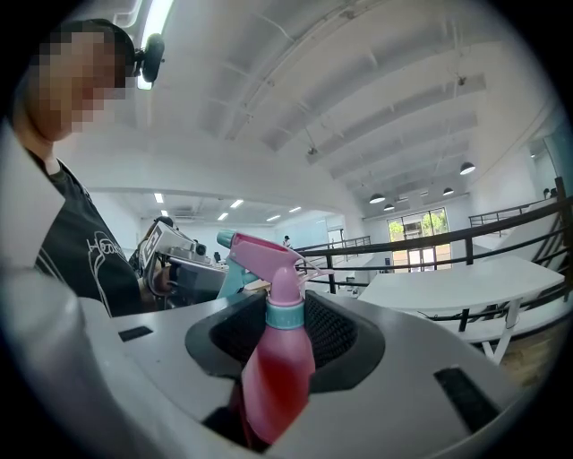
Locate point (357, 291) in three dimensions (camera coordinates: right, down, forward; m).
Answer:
(3.651, 3.375, 6.170)

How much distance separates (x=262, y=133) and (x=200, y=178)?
6.094ft

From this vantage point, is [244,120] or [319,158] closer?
[244,120]

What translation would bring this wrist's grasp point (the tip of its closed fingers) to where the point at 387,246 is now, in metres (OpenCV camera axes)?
(0.981, 0.135, 1.032)

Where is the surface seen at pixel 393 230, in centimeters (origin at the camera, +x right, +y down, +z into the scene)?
(596.6, 22.7, 646.5)

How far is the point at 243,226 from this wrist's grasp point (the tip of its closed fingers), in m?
8.258

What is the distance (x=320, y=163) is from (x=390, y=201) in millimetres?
4621

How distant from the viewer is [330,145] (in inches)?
144.69

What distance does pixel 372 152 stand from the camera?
4000 millimetres

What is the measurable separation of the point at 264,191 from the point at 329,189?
3.047m

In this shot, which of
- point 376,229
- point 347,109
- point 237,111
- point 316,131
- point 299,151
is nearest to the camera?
point 237,111

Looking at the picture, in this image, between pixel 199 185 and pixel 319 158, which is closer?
pixel 199 185

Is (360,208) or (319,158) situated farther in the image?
(360,208)

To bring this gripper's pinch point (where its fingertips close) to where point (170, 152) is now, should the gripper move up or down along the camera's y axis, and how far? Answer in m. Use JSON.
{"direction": "up", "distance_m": 1.421}

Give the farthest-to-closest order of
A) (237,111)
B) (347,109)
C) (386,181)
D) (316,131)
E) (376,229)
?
(376,229), (386,181), (316,131), (347,109), (237,111)

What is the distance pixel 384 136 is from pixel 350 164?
1651mm

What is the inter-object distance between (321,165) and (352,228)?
3640 mm

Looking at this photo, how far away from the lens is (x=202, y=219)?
266.59 inches

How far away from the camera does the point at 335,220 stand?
22.191ft

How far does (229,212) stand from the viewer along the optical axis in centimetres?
709.3

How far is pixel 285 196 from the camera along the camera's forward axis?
3622 millimetres

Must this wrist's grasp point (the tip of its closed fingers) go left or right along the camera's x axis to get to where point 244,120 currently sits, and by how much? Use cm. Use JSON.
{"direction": "left", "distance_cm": 80.0}

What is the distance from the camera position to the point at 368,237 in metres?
7.143

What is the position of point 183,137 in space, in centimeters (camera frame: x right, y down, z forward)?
(-203.5, -175.7, 198.8)

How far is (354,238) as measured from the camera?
6.637 metres

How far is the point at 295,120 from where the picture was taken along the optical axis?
264.8 cm

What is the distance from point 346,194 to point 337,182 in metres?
0.998
